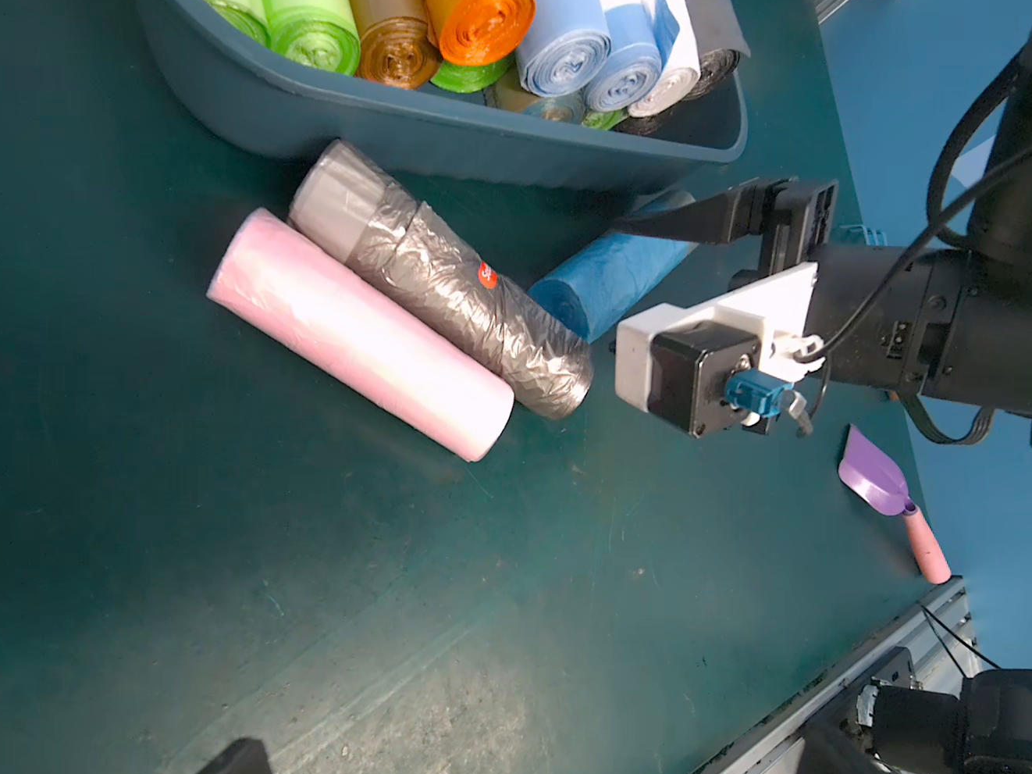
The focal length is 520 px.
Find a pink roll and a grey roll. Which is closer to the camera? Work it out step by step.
Pink roll: pixel (357, 332), depth ~ 20.9 cm
Grey roll: pixel (462, 298), depth ~ 23.4 cm
Compare the depths: 20.9 < 23.4
Answer: pink roll
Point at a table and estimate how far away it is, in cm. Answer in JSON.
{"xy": [35, 590], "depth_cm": 17.1}
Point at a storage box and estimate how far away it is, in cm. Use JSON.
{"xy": [439, 144], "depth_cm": 23.6}
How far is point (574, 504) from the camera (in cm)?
30.7
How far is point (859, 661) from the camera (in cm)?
46.5
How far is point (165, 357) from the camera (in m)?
0.201
